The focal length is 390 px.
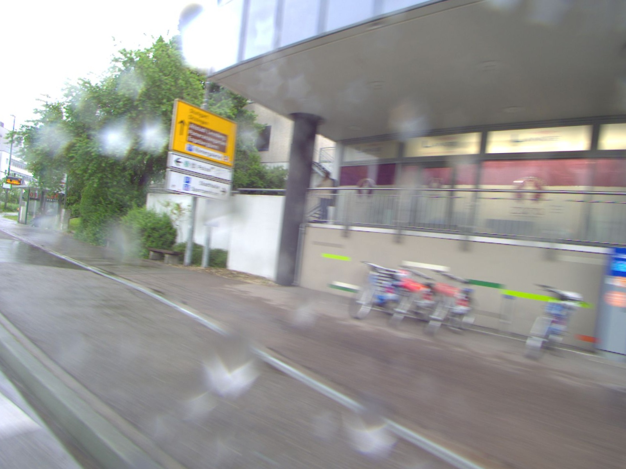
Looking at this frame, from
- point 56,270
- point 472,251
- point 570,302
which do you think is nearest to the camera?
point 570,302

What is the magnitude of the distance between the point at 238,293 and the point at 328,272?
2.68 meters

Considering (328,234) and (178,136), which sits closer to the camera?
(328,234)

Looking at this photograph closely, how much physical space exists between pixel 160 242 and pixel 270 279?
645 cm

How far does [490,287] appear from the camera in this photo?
8.15 meters

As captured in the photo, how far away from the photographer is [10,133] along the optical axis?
57.2 ft

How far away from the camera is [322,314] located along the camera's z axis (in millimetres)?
8014

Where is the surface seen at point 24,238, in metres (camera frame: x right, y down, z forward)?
(-13.41, 0.20, 18.09)

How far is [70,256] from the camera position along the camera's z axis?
13529 mm

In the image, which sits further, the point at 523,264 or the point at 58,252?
the point at 58,252

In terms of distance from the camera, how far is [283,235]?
1161 cm

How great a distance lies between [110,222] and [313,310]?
1384 centimetres

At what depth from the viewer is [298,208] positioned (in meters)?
11.6

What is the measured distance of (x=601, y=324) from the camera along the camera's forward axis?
7.01 m

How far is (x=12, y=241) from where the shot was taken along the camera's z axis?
16.1 metres

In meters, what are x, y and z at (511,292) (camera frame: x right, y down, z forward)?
(4.11, 1.15, 7.93)

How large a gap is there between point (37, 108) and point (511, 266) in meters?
20.9

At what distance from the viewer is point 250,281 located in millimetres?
11776

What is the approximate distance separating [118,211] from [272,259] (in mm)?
10199

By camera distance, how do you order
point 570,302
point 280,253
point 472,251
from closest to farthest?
point 570,302, point 472,251, point 280,253

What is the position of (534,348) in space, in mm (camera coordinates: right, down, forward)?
(3515, 1738, 6060)

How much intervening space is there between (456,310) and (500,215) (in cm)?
413

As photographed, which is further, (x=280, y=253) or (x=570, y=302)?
(x=280, y=253)
